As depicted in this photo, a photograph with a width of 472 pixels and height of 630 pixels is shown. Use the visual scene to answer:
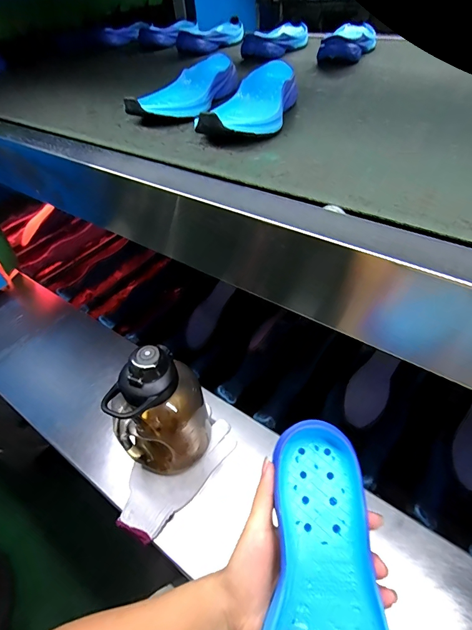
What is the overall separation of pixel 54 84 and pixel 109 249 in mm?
471

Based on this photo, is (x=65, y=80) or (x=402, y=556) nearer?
(x=402, y=556)

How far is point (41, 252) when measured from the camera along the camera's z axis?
1053mm

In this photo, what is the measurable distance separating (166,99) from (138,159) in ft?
0.57

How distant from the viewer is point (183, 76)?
0.58m

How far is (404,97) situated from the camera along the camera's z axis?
0.52 meters

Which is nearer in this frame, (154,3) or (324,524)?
(324,524)

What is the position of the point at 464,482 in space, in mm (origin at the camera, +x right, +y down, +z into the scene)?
(360, 263, 560)

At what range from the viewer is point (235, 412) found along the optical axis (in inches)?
25.37

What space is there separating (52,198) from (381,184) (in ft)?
1.50

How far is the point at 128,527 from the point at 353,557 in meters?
0.36

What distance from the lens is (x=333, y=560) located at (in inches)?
10.72

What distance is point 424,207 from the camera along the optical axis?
0.31m

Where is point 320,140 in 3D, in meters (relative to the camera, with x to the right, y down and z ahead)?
(0.102, -0.210, 0.430)

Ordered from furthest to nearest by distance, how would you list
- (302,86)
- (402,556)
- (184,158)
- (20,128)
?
(302,86), (20,128), (402,556), (184,158)

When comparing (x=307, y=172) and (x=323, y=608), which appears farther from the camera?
(x=307, y=172)

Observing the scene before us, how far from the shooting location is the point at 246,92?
50.6cm

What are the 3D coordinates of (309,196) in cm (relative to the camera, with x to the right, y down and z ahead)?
(7.1, -11.3, 33.9)

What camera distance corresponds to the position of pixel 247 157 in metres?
0.41

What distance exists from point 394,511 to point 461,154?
0.47m

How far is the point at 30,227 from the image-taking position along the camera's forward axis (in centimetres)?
107.9

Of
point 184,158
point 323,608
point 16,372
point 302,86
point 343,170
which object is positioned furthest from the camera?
point 16,372

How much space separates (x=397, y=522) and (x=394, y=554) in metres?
0.04
